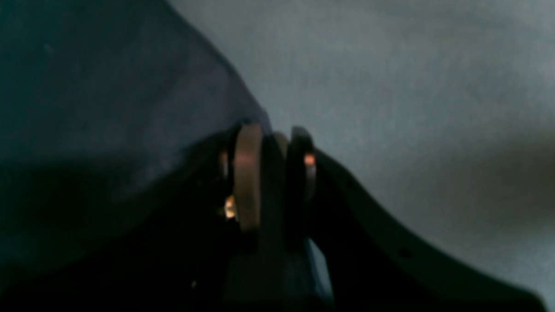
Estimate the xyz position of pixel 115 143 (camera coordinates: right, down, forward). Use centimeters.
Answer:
(-7.2, -0.5, 11.1)

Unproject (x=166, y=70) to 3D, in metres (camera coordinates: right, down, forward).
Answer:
(-0.050, -0.038, 0.114)

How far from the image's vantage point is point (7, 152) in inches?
4.38

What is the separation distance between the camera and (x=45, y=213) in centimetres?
11.2

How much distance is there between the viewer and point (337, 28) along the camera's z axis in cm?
12.3

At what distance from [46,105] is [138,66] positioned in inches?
1.77

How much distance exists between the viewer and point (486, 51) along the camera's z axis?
116mm

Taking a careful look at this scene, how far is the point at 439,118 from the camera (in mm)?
116

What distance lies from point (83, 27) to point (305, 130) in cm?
11.1

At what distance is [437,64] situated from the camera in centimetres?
11.8

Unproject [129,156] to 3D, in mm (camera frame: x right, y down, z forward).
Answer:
(-66, 0, 111)

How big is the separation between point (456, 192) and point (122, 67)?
15.9 cm

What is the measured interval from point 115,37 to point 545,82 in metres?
0.194

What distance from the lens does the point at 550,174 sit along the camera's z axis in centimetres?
11.0

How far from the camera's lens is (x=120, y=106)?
11.2 cm

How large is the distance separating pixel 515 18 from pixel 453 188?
0.083 meters

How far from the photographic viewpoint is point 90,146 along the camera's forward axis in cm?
11.1
